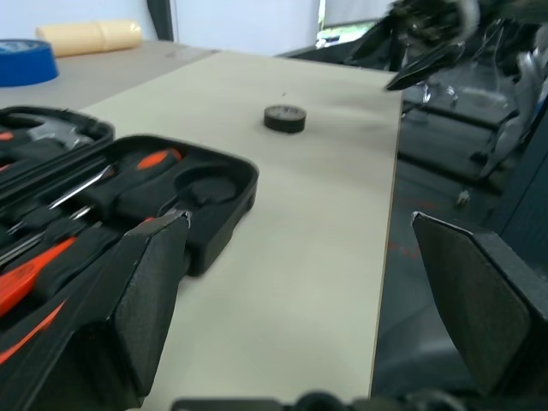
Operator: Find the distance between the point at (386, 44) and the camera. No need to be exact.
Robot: I'd say 15in.
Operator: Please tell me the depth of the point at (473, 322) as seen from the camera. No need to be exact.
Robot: The point at (473, 322) sits about 3in away.
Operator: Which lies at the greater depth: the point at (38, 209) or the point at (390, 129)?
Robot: I think the point at (390, 129).
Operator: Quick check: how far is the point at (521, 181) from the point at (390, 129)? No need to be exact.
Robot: Around 33in, point to point.
